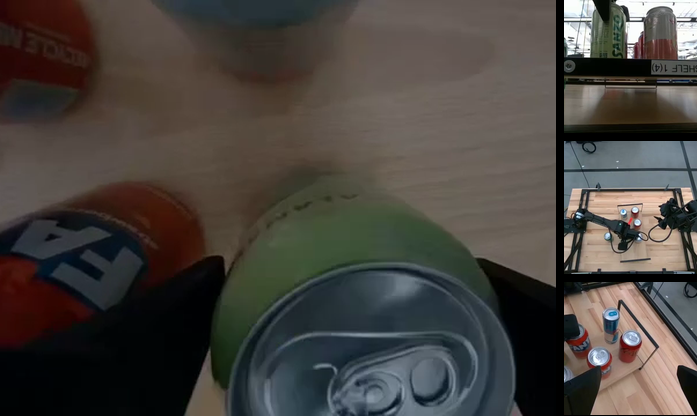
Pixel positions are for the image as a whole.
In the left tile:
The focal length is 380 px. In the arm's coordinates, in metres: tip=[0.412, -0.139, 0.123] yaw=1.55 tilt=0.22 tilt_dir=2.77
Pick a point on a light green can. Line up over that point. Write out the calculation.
Light green can: at (359, 312)
Spot straight below the gripper: (349, 276)
Gap right in the image ≈ -0.004 m
Gap up in the image ≈ 0.004 m
Image right, in the arm's axes = (cos(yaw), sin(yaw)) = (cos(1.55), sin(1.55)) = (0.021, 1.000)
Image up, in the arm's axes = (-sin(yaw), cos(yaw)) = (-1.000, 0.021)
Move = gap right × image right + gap up × image up = -0.004 × (0.021, 1.000) + 0.004 × (-1.000, 0.021) = (-0.004, -0.004) m
Goal = tip + move = (0.412, -0.139) + (-0.004, -0.004) = (0.408, -0.143) m
Length of the move = √((-0.004)² + (-0.004)²) = 0.006 m
Lined up before the move (within 0.02 m)? 0.006 < 0.02, so yes
